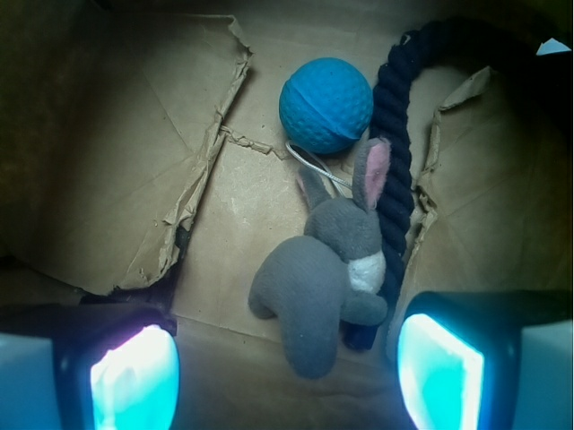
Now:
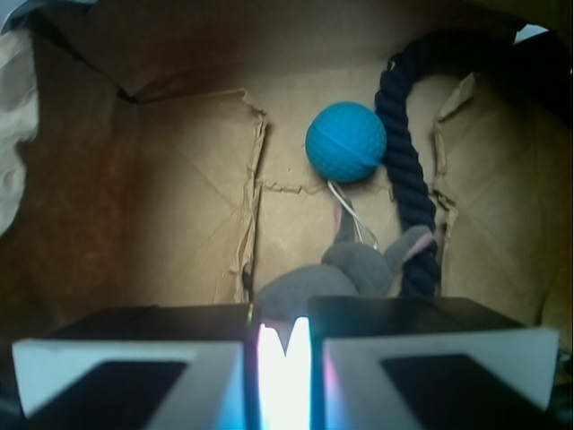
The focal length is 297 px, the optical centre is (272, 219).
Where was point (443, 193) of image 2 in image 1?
[426, 192]
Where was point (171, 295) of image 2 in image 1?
[91, 235]
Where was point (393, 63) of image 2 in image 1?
[408, 36]
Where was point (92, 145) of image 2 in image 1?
[44, 40]
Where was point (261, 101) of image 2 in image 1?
[251, 42]
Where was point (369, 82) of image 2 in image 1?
[376, 54]
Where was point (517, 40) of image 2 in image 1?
[540, 52]
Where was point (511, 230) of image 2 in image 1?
[487, 251]
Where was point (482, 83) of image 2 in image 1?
[494, 85]
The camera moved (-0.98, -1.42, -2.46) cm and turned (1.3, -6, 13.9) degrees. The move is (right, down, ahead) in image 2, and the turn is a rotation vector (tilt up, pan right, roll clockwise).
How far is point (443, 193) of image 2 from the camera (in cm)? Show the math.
Same point in image 1: (426, 192)
Lens distortion: small
With the camera's turn undone = (426, 192) rotated by (-1.3, 6, -13.9) degrees = (456, 155)
Disparity in y = 155 - 193 = -38 px
Pixels from centre = 155 - 219 = -64 px
Depth = (focal length * move down - pixels from centre * move ahead) / disparity = (297 * (-1.42) - (-64) * (-2.46)) / (-38) = (-421.74 - 157.44) / (-38) = -579.18 / (-38) = 15.2 cm
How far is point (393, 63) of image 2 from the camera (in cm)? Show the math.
Same point in image 1: (408, 36)
Lens distortion: too large to triangulate
Depth ~ 15.8 cm
